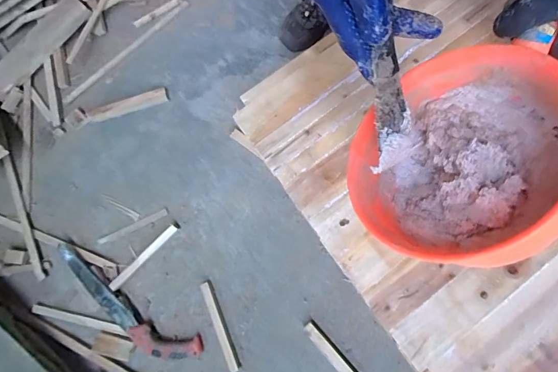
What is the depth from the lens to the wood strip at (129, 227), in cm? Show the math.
Opposite edges: (98, 243), (167, 211)
Real span parallel to the image plane: about 17.3 cm
Apparent span = sqrt((167 - 98)^2 + (243 - 211)^2) = 76 px
Focal length: about 350 px
Depth = focal length * real span / apparent span = 350 * 17.3 / 76 = 79.7 cm
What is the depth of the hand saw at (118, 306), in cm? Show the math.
Opposite edges: (58, 249), (203, 350)
Real span parallel to the image plane: about 37.4 cm
Apparent span = sqrt((203 - 58)^2 + (350 - 249)^2) = 177 px
Depth = focal length * real span / apparent span = 350 * 37.4 / 177 = 74.0 cm
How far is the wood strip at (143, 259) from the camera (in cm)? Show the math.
Opposite edges: (177, 223), (111, 289)
Real span parallel to the image plane: about 20.3 cm
Apparent span = sqrt((177 - 111)^2 + (289 - 223)^2) = 93 px
Depth = focal length * real span / apparent span = 350 * 20.3 / 93 = 76.4 cm
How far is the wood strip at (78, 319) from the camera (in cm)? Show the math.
Opposite edges: (31, 307), (125, 332)
Real span parallel to the image plane: about 20.8 cm
Apparent span = sqrt((125 - 31)^2 + (332 - 307)^2) = 97 px
Depth = focal length * real span / apparent span = 350 * 20.8 / 97 = 75.1 cm
